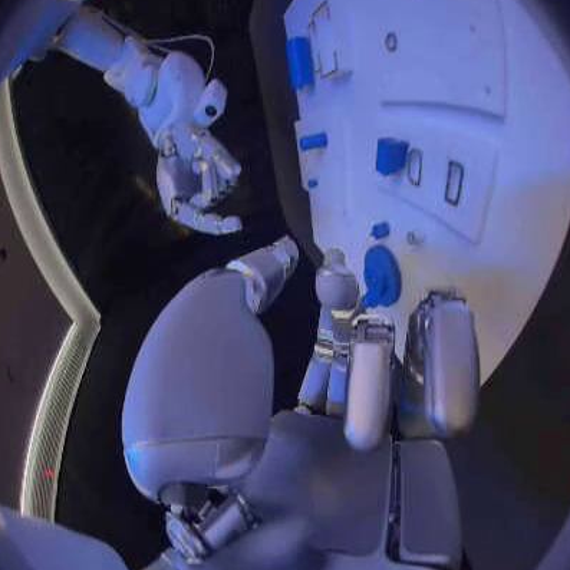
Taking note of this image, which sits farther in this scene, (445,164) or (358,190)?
(358,190)

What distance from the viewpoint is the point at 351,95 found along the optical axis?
16.8cm

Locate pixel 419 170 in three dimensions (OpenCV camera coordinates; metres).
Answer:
(0.104, -0.074, 0.120)

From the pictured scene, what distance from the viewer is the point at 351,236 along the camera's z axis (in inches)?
11.02

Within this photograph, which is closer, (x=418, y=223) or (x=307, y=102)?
(x=418, y=223)

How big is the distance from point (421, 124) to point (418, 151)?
1.8 centimetres

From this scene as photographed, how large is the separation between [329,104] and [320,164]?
78mm

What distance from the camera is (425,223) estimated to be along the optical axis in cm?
13.9

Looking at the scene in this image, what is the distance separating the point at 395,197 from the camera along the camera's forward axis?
0.164m

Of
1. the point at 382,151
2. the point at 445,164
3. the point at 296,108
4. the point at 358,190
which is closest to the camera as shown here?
the point at 445,164

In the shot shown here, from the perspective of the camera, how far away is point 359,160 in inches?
7.70

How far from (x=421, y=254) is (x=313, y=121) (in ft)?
0.747

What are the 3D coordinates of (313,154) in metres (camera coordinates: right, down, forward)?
(0.045, -0.170, 0.288)

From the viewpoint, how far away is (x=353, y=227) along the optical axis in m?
0.263

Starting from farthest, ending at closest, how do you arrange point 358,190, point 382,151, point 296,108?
1. point 296,108
2. point 358,190
3. point 382,151

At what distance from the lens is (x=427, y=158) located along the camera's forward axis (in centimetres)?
11.1

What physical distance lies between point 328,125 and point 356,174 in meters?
0.076

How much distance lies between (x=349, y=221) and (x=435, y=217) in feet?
0.514

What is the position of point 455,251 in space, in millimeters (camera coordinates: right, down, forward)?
(132, -23, 115)

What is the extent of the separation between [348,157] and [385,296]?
0.467ft

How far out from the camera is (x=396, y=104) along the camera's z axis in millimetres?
117

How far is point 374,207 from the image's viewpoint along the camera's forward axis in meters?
0.204

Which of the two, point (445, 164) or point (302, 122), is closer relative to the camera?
point (445, 164)
